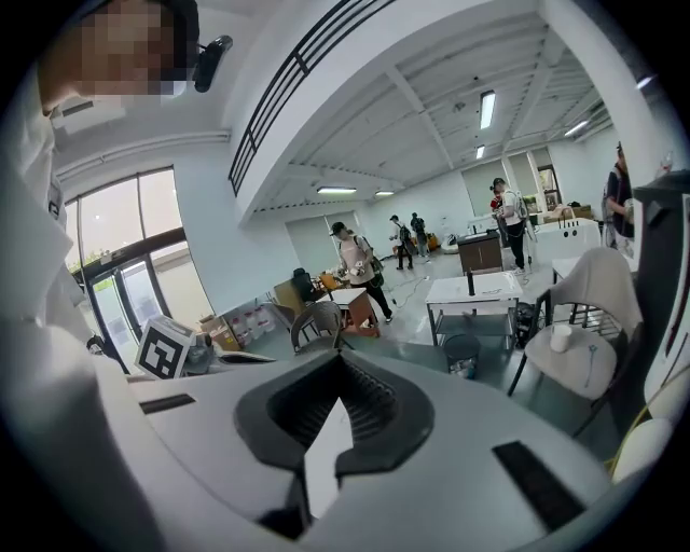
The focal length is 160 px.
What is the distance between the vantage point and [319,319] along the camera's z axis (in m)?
1.466

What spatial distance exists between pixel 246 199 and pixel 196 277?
2164 millimetres

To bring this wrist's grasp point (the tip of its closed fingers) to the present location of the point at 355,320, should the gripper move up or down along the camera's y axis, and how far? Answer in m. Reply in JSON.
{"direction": "down", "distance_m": 0.544}

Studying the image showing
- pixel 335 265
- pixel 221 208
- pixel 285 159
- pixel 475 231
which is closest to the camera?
pixel 285 159

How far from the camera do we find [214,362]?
0.171 metres

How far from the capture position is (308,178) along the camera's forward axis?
2.718 metres

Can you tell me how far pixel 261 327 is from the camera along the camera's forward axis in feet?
10.121

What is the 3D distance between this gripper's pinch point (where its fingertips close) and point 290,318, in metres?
1.707

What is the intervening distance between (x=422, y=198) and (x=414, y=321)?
475.2 centimetres

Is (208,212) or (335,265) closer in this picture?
(208,212)

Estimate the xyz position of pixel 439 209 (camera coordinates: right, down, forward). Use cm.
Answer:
(335.3, -214.5, 499.1)

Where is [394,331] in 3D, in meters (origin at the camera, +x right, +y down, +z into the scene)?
(0.741, 0.874, 2.223)

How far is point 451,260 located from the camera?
13.108 ft

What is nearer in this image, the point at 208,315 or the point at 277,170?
the point at 277,170

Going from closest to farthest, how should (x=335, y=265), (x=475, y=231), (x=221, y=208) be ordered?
(x=475, y=231) → (x=221, y=208) → (x=335, y=265)

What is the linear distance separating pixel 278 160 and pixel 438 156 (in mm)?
4201

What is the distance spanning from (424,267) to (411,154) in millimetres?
2931

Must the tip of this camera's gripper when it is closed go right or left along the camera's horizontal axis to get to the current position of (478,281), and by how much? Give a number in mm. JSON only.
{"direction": "right", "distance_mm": 1098}

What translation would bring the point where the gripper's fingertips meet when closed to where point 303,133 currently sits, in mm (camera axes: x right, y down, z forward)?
(-414, -1532, 1302)

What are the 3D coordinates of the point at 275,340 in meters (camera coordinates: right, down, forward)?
(-1.253, 1.282, 2.770)

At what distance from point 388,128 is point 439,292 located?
2616 millimetres

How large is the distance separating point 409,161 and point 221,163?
15.973ft

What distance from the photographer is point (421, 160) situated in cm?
356.3

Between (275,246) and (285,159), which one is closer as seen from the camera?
(285,159)

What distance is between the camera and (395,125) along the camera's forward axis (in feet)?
6.594

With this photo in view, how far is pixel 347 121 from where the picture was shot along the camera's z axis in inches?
67.78

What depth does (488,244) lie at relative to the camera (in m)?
2.318
